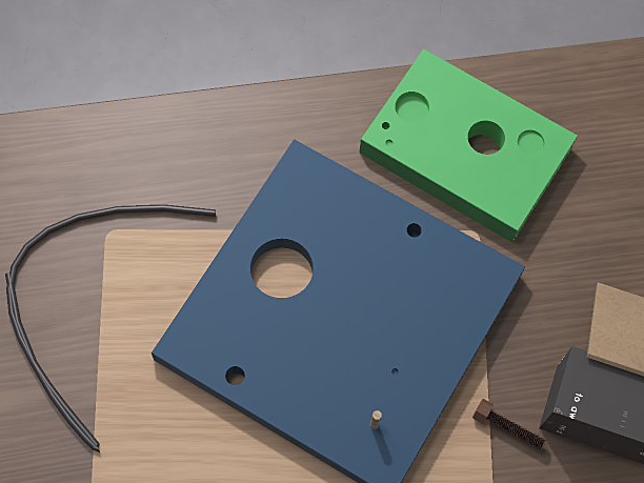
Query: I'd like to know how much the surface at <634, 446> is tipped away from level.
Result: ~90°
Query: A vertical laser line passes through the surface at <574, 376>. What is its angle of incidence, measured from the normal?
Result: ~0°
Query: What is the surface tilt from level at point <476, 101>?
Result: ~0°
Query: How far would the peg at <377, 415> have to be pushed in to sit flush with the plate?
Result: ~34 mm
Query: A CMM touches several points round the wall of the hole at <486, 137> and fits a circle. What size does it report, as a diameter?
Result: ~31 mm
